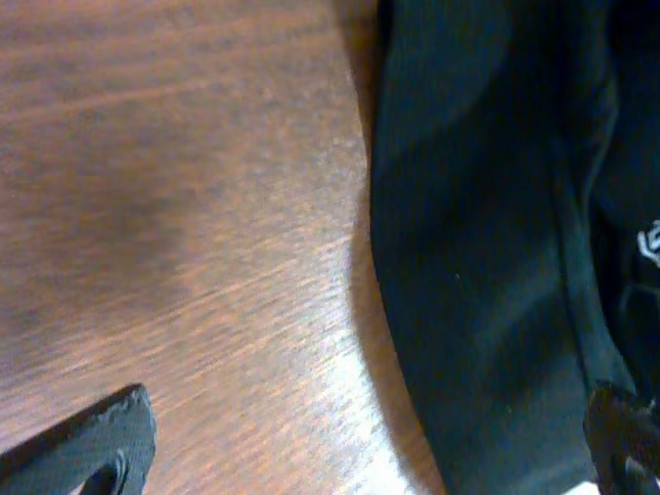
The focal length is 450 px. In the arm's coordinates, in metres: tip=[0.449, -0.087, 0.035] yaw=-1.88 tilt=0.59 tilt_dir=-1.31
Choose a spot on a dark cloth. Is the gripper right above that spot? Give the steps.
Dark cloth: pixel (586, 117)
Where the gripper would land: (292, 338)
Offset right in the picture ≈ 0.101 m
Offset up in the picture ≈ 0.070 m
Picture right, in the arm's axes = (cos(yaw), sin(yaw)) = (cos(-1.88), sin(-1.88)) = (-0.304, -0.953)
Picture up, in the arm's axes = (-sin(yaw), cos(yaw)) = (0.953, -0.304)
Move = offset right · picture right + offset up · picture up = 0.101 · (-0.304, -0.953) + 0.070 · (0.953, -0.304) = (0.036, -0.118) m
New position = tip + move = (0.449, -0.087) + (0.036, -0.118) = (0.485, -0.205) m
Distance to move = √(0.036² + (-0.118)²) = 0.123 m
Lined up (within 0.02 m)? 0.123 ≥ 0.02, so no
